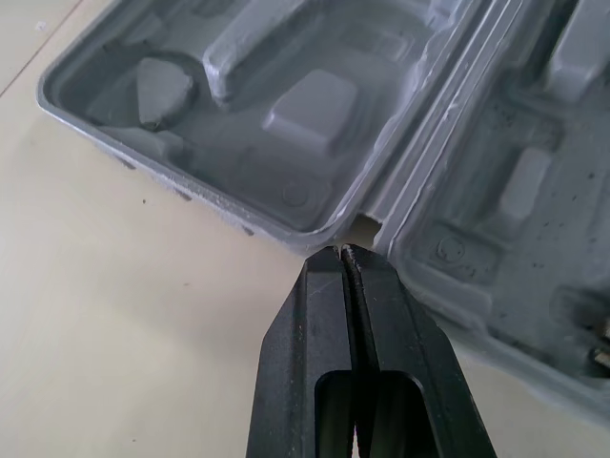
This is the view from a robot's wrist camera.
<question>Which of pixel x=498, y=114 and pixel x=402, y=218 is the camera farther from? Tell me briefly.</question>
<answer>Looks like pixel x=498, y=114.</answer>
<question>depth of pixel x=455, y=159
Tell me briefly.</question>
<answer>Roughly 11.2 centimeters from the viewpoint.</answer>
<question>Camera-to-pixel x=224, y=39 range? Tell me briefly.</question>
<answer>It's 13.2 centimeters away.</answer>
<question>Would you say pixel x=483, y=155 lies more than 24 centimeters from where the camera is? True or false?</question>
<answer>False.</answer>
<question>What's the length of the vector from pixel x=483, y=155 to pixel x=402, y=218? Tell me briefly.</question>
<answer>4.1 centimeters or so.</answer>
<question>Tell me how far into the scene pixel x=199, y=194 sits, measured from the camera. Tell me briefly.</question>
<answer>11.1 centimeters, roughly.</answer>
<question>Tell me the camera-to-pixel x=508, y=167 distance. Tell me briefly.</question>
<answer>That's 11.8 centimeters.</answer>
